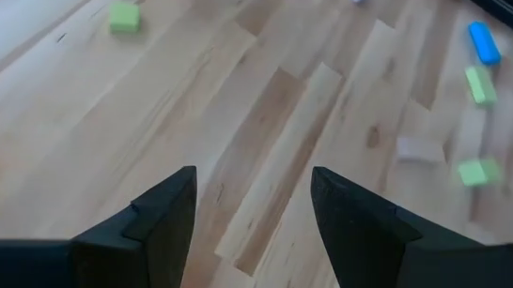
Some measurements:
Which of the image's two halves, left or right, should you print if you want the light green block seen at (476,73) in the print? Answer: Right.
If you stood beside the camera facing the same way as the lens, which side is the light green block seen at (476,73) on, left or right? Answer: Right.
